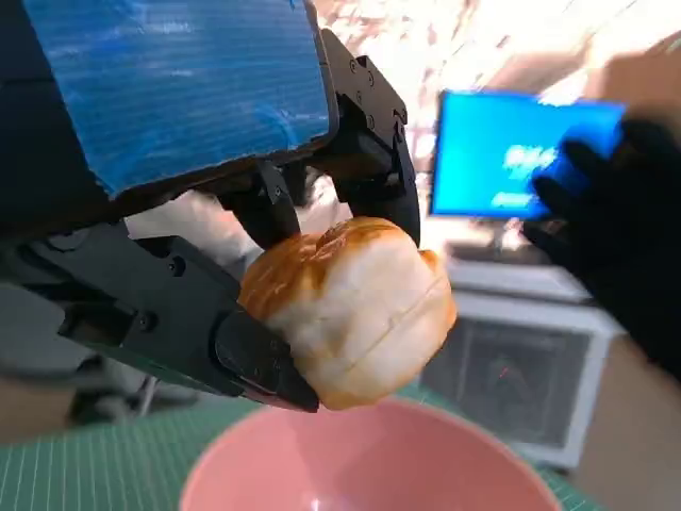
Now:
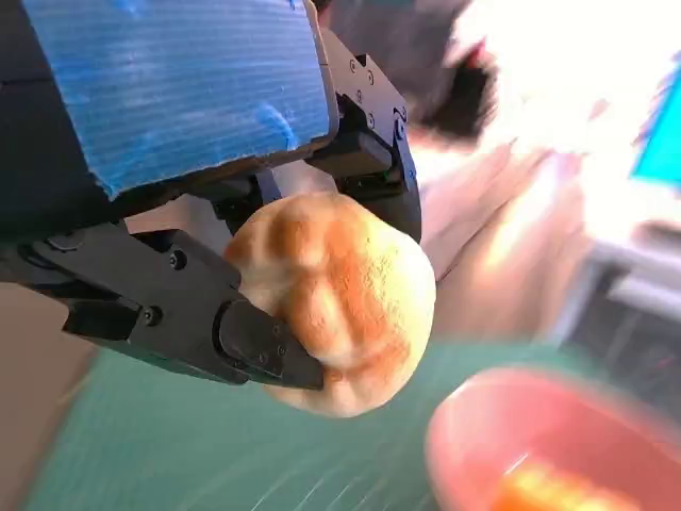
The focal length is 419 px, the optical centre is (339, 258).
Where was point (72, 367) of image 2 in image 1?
out of view
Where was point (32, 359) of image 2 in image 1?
out of view
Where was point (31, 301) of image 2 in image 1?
out of view
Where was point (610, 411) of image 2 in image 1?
[427, 403]
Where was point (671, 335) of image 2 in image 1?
[503, 338]
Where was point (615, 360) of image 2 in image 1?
[466, 373]
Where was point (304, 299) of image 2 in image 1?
moved
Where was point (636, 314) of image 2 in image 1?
[472, 325]
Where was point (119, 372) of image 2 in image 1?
out of view
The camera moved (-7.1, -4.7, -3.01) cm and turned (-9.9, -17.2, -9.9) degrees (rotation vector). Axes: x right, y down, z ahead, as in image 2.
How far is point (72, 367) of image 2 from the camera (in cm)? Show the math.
Same point in image 1: out of view, so can't triangulate
Depth by eye ≈ 40.1 cm
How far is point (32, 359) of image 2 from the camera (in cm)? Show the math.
Same point in image 1: out of view, so can't triangulate
Depth by eye ≈ 40.0 cm
